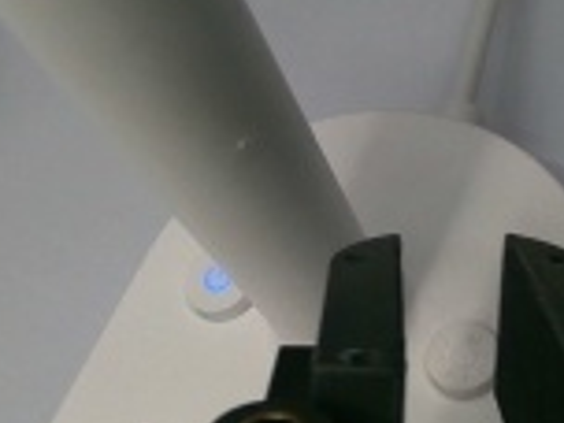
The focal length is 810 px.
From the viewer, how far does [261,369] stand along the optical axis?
0.496ft

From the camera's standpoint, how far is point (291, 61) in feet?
0.75

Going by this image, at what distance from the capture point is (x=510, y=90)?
0.650ft

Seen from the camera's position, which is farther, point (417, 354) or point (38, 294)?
point (38, 294)

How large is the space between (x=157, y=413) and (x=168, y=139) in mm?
81

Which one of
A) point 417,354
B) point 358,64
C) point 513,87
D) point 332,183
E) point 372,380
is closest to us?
point 372,380

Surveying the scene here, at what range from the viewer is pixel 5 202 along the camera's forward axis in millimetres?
239

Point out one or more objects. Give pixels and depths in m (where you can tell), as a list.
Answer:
- pole (105, 20): 0.075 m
- small blue light (217, 283)
- round button (461, 354): 0.137 m

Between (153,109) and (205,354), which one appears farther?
(205,354)

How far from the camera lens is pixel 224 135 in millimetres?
90

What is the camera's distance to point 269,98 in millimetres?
92

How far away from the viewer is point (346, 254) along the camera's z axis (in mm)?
95

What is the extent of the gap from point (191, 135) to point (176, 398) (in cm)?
8.0

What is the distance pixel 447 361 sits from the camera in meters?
0.14

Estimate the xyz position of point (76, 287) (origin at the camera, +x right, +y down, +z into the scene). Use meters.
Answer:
(-0.053, 0.020, 0.215)

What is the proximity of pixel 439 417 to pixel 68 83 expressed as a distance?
0.09m

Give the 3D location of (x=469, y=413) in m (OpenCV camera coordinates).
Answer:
(0.032, 0.034, 0.133)
